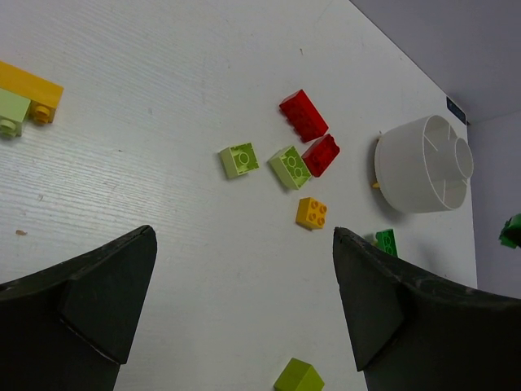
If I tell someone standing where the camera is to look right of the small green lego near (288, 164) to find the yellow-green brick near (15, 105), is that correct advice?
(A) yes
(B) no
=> (B)
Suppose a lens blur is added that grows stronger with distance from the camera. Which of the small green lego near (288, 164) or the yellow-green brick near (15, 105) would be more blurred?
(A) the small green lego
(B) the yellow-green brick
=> (A)
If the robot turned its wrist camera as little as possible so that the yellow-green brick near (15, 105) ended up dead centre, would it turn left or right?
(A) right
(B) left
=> (B)
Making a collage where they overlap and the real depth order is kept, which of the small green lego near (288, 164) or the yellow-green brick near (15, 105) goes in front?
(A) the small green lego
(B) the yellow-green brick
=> (B)
